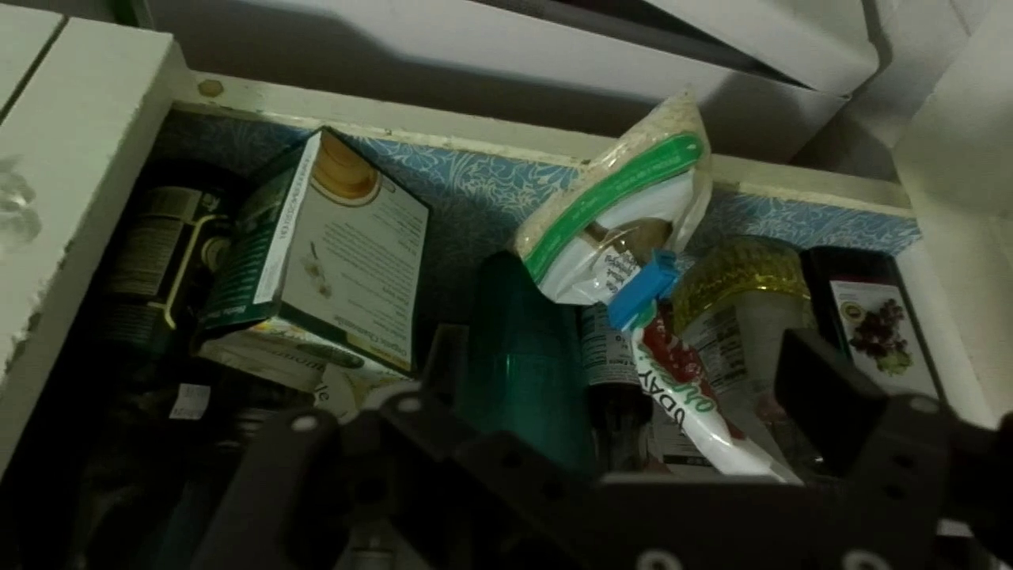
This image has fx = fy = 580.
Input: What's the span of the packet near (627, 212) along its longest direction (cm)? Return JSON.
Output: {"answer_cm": 11.3}
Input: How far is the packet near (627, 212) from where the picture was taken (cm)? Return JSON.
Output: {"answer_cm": 28.2}
